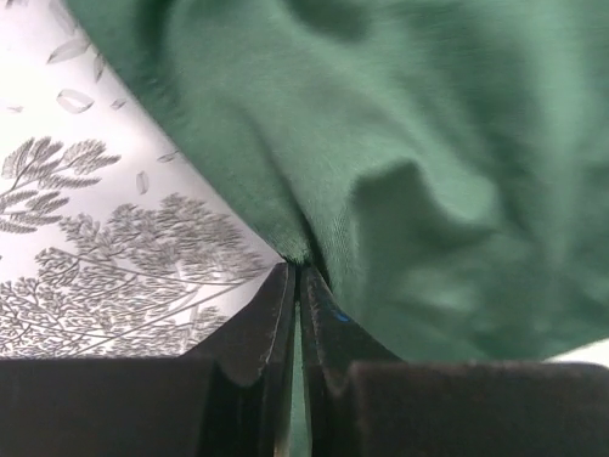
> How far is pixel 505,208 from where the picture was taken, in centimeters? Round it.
19 centimeters.
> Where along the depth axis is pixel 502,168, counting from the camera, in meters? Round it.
0.18 meters.
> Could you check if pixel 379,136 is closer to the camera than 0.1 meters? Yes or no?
No.
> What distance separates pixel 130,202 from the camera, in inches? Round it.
6 inches.
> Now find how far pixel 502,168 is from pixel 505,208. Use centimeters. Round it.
2 centimeters.
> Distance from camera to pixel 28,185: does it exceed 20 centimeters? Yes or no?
No.
